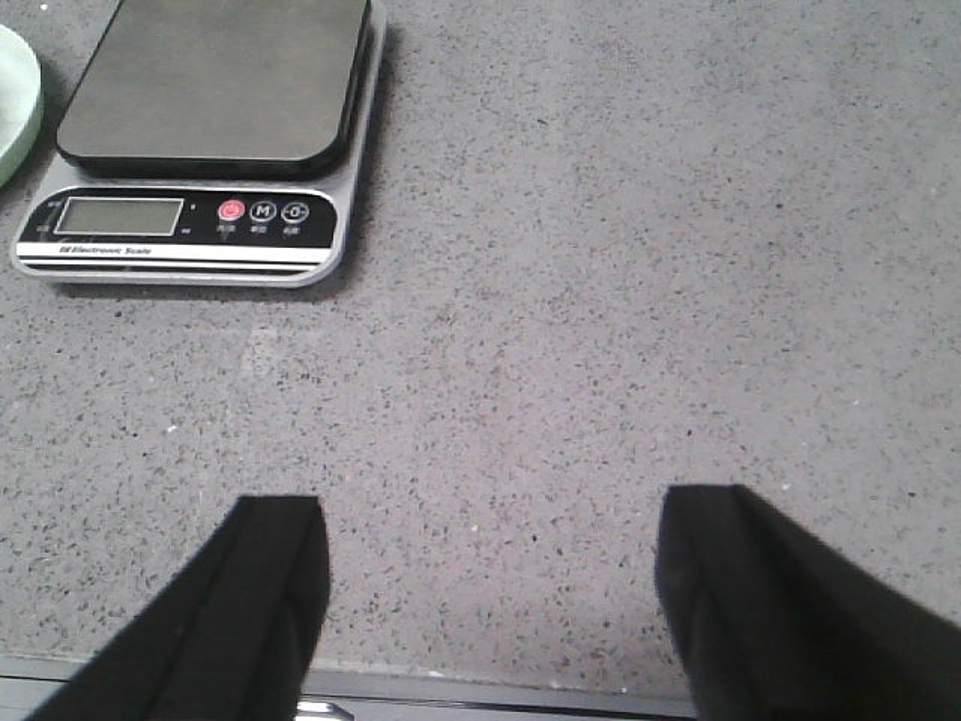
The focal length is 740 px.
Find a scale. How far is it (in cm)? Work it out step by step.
Pixel: (204, 168)
Endpoints: (58, 138), (363, 144)
Size in the image = √((363 - 58)² + (144 - 138)²) = 305 px
Actual size ≈ 13.9 cm
Distance = focal length × actual size / size in the image = 740 × 13.9 / 305 = 33.7 cm
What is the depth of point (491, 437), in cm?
29.3
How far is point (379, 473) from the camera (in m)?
0.287
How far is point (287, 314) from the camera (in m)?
0.330
